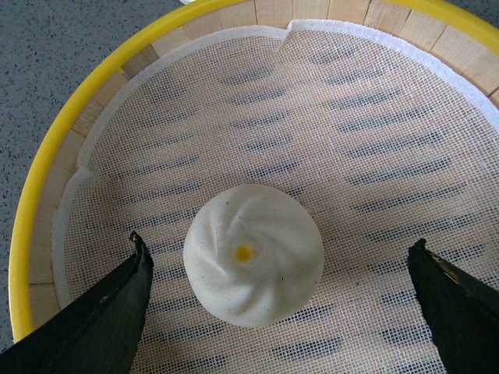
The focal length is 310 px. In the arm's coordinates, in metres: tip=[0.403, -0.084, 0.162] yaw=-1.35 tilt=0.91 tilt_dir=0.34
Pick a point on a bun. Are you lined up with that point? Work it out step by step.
Bun: at (254, 266)
Going straight down, the gripper lands at: (277, 261)
Error right in the picture: about -0.007 m
Error up in the picture: about -0.001 m
Picture right, in the arm's axes = (cos(yaw), sin(yaw)) = (cos(-1.35), sin(-1.35)) = (0.219, -0.976)
Picture up, in the arm's axes = (-sin(yaw), cos(yaw)) = (0.976, 0.219)
Move = error right * picture right + error up * picture up = -0.007 * (0.219, -0.976) + (-0.001) * (0.976, 0.219) = (-0.003, 0.007) m
Target = tip + move = (0.403, -0.084) + (-0.003, 0.007) = (0.400, -0.077) m
Distance to move = sqrt((-0.003)^2 + 0.007^2) = 0.008 m
Lined up (within 0.02 m)? 0.008 < 0.02, so yes
